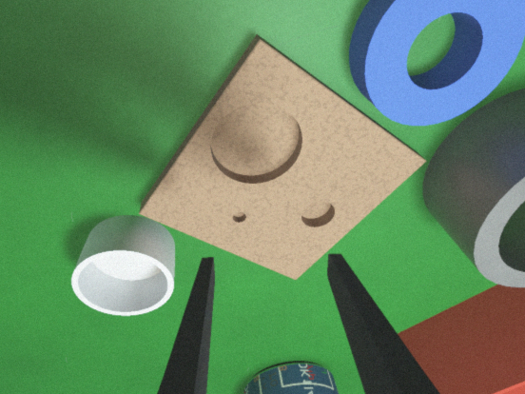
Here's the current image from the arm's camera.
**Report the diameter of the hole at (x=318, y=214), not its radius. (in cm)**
2.0

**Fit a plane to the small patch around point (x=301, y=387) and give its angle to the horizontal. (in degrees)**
90

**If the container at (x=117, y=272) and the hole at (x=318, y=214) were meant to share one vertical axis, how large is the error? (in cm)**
11.5

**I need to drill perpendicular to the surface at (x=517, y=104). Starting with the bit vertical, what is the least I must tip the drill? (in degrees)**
90

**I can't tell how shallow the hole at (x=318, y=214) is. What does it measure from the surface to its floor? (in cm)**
0.8

